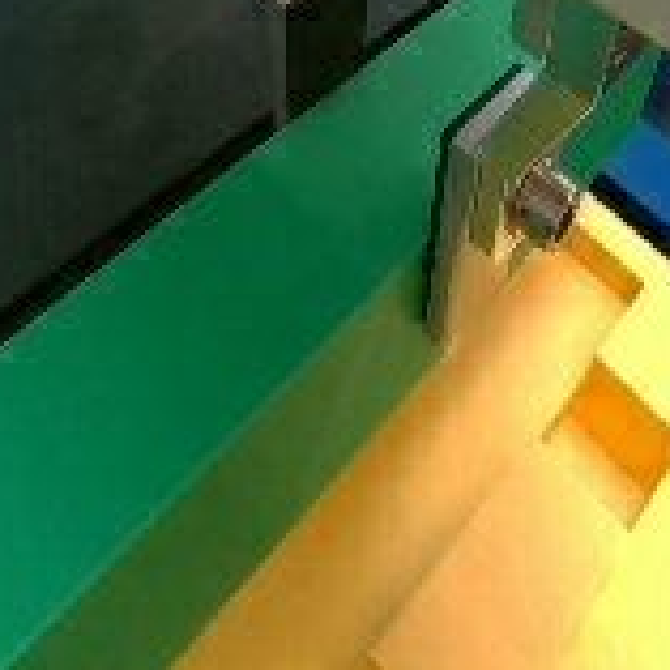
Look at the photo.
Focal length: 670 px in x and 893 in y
Question: Is point 57,61 farther from the camera than point 236,125? Return a boolean.
Answer: false

Question: Is point 364,467 farther from the camera than point 87,535? Return a boolean.
Answer: true

Question: Is point 475,514 farther from the camera than point 147,480? Return a boolean.
Answer: true

Question: What is the direct line distance between point 91,667 and point 57,61?
Answer: Best guess: 8.6 in.

Question: distance from camera to point 91,667?
Answer: Looks like 3.9 in.

Question: What's the spatial distance between point 147,480 and point 236,125?
Answer: Just about 9.4 in.

